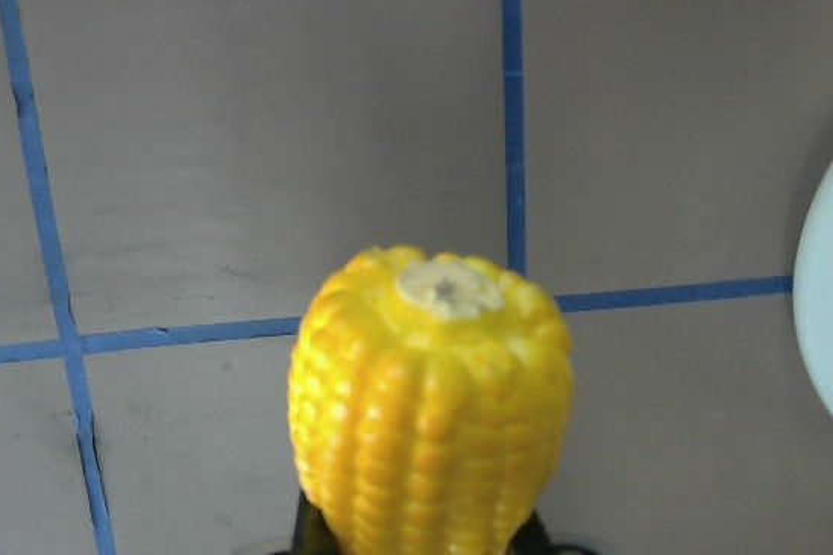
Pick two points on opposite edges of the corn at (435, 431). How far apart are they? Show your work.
Physical span ≈ 4.6 cm
Opposite edges: (290, 431), (562, 431)
Span in pixels = 562 − 290 = 272 px
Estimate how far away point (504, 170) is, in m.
0.350
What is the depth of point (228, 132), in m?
0.344
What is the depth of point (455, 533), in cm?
11.6
